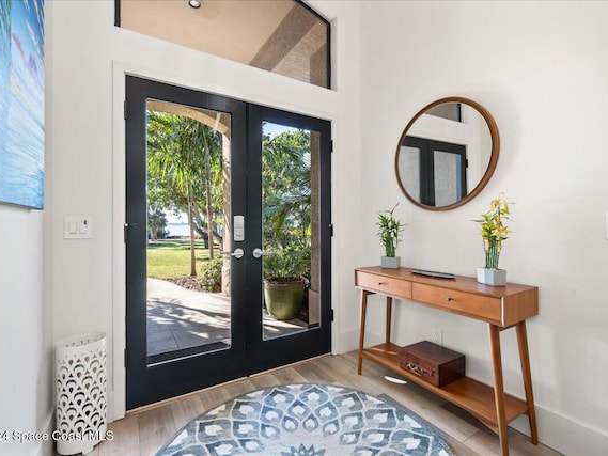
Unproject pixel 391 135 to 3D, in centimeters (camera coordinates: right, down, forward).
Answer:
(76, -80, 271)

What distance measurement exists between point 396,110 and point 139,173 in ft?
6.73

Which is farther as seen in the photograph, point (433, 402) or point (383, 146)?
point (383, 146)

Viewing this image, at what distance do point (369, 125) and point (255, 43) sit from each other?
1202 millimetres

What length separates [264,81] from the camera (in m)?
2.52

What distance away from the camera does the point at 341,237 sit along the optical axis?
2.94 metres

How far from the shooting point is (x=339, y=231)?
2925 mm

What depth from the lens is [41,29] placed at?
59.3 inches

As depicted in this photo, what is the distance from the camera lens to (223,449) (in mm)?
1663

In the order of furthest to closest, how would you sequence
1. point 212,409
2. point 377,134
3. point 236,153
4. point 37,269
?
point 377,134 > point 236,153 > point 212,409 > point 37,269

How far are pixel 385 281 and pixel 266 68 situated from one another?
1.95 m

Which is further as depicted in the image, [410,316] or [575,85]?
[410,316]

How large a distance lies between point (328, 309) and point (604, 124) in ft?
7.32

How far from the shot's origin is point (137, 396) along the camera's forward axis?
2043 millimetres

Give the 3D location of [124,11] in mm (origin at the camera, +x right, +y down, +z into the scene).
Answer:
(-1194, -1446, 2128)

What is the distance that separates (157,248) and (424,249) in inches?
76.2

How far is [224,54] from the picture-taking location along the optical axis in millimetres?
2447

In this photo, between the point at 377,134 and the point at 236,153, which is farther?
the point at 377,134

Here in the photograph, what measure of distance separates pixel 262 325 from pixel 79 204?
1492 millimetres

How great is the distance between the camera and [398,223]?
2570 millimetres

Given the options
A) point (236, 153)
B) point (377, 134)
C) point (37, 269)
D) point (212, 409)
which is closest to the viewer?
point (37, 269)

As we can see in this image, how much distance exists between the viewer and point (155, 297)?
2161 mm

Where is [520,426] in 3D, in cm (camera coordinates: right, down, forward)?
(125, 115, 179)
